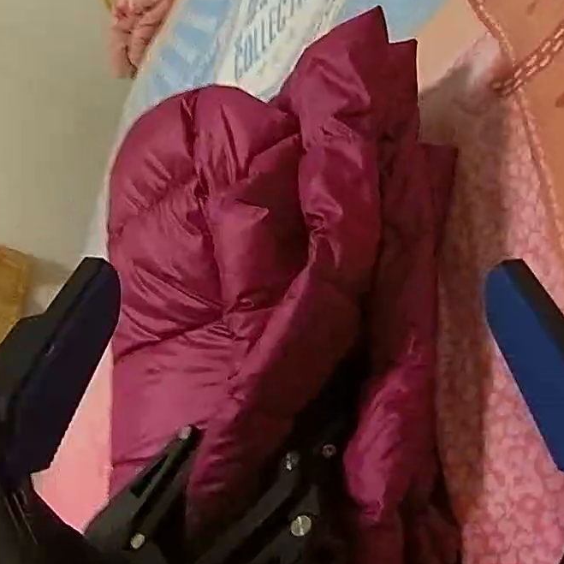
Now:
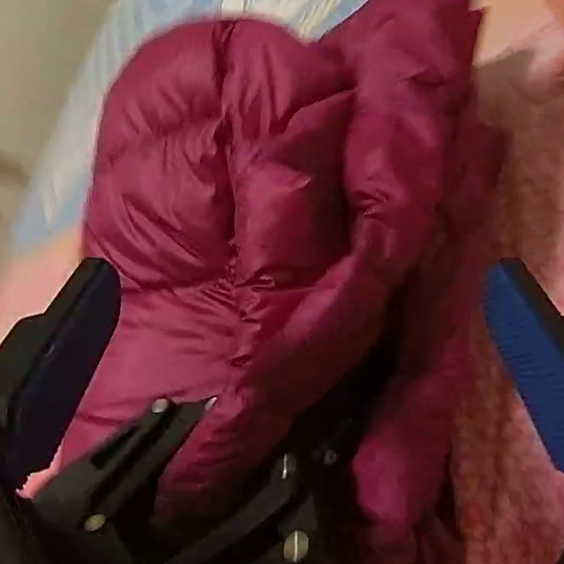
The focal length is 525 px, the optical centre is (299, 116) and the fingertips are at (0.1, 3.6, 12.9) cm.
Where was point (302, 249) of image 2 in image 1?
[271, 272]
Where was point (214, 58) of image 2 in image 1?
[184, 126]
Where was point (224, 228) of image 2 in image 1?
[214, 270]
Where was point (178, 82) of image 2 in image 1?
[158, 153]
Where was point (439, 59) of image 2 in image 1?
[360, 91]
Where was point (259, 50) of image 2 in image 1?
[218, 112]
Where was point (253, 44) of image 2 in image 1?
[213, 108]
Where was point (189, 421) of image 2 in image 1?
[203, 436]
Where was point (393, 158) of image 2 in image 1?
[328, 181]
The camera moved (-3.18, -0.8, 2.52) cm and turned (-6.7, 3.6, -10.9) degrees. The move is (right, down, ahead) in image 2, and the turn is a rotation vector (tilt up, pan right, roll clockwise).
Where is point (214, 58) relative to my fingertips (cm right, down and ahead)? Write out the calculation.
In image 1: (184, 126)
Lens distortion: small
Corrected for the turn = (184, 126) rotated by (6.7, -3.6, 10.9) degrees = (154, 39)
Disparity in x = 154 − 214 = -60 px
Pixels from centre = 154 − 299 = -145 px
Depth = (focal length × move right − pixels from centre × move ahead) / disparity = (525 × (-3.18) − (-145) × 2.52) / (-60) = (-1669.5 − (-365.4)) / (-60) = -1304.1 / (-60) = 21.7 cm
Right of the camera = (x − centre x) × depth / focal length = (214 − 299) × 21.7 / 525 = -3.5 cm
Down from the camera = (y − centre y) × depth / focal length = (58 − 116) × 21.7 / 525 = -2.4 cm
Offset = (right, down, depth) − fingertips = (-3.5, -2.4, 21.7) − (0.1, 3.6, 12.9) = (-3.6, -6.0, 8.8) cm
Between the fingers? no
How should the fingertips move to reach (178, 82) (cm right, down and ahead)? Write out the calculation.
In image 1: (158, 153)
Lens distortion: small
Corrected for the turn = (158, 153) rotated by (6.7, -3.6, 10.9) degrees = (123, 61)
Disparity in x = 123 − 178 = -55 px
Pixels from centre = 123 − 299 = -176 px
Depth = (focal length × move right − pixels from centre × move ahead) / disparity = (525 × (-3.18) − (-176) × 2.52) / (-55) = (-1669.5 − (-443.52)) / (-55) = -1225.98 / (-55) = 22.3 cm
Right of the camera = (x − centre x) × depth / focal length = (178 − 299) × 22.3 / 525 = -5.1 cm
Down from the camera = (y − centre y) × depth / focal length = (82 − 116) × 22.3 / 525 = -1.4 cm
Offset = (right, down, depth) − fingertips = (-5.1, -1.4, 22.3) − (0.1, 3.6, 12.9) = (-5.2, -5.0, 9.4) cm
Between the fingers? no
